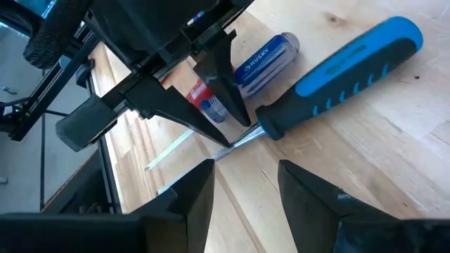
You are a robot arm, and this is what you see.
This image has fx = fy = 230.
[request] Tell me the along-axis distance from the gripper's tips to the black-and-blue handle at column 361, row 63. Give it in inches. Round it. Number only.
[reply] 2
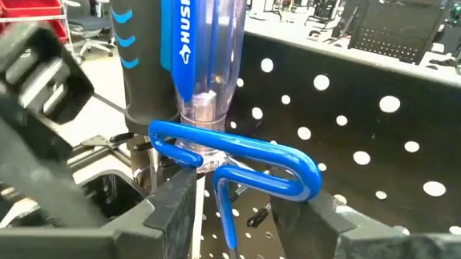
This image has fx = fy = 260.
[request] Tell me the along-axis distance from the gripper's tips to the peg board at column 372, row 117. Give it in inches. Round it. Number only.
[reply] 1
